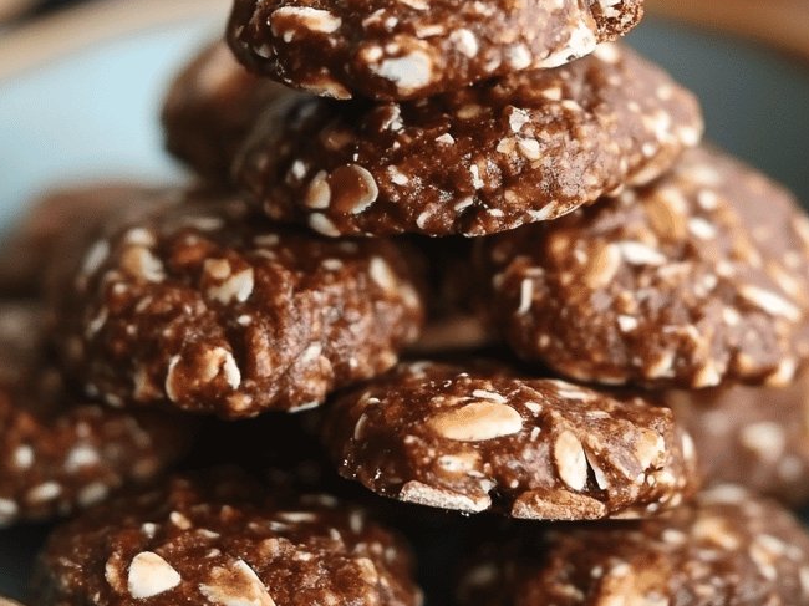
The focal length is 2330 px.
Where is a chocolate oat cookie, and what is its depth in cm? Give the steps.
Location: (471, 149)
Endpoints: (242, 184), (700, 115)
Size in the image = sqrt((700 - 242)^2 + (184 - 115)^2) = 463 px
Real size: about 5.4 cm
Depth = focal length * real size / size in the image = 2330 * 5.4 / 463 = 27.2 cm
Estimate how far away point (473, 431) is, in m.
0.263
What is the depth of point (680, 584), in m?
0.279
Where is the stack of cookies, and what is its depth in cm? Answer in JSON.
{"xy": [415, 340], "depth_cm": 28.9}
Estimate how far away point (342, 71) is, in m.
0.260
